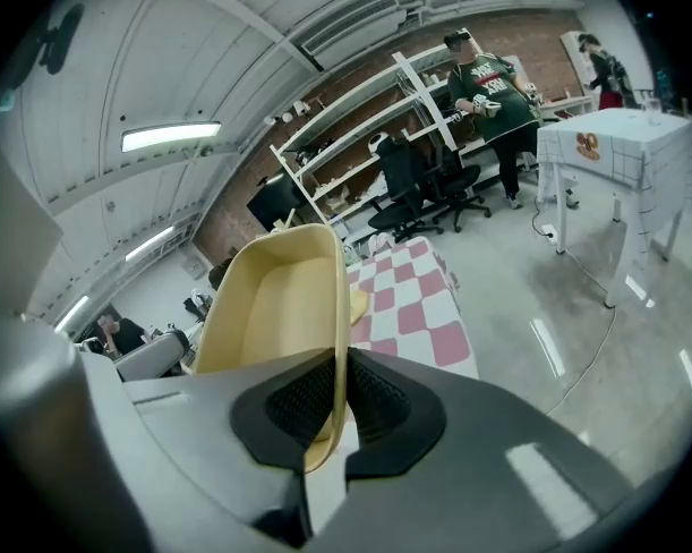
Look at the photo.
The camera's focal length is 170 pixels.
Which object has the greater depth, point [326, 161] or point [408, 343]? point [326, 161]
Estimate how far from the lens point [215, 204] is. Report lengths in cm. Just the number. 334
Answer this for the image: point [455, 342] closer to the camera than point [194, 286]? Yes.
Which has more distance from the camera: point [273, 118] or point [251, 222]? point [251, 222]
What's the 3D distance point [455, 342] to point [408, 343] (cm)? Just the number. 9
